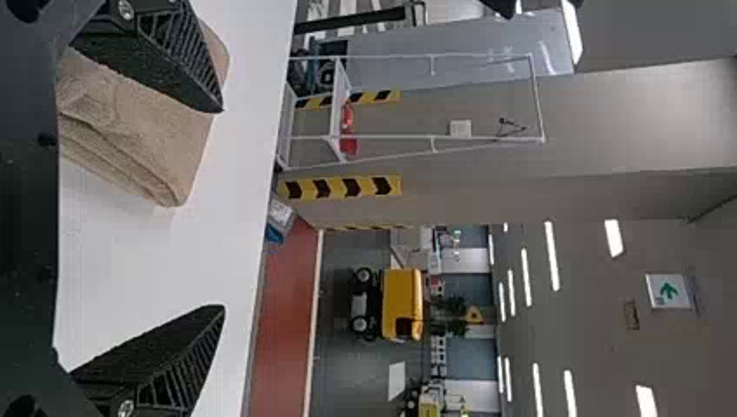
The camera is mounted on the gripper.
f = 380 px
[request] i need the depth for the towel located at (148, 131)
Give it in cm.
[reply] 30.3 cm
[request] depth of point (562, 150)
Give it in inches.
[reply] 83.2 in
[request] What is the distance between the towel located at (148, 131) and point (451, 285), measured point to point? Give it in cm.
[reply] 1330.4 cm
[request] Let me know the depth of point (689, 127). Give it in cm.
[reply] 199.8 cm
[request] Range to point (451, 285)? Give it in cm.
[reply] 1300.1 cm
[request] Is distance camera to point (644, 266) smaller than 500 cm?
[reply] yes
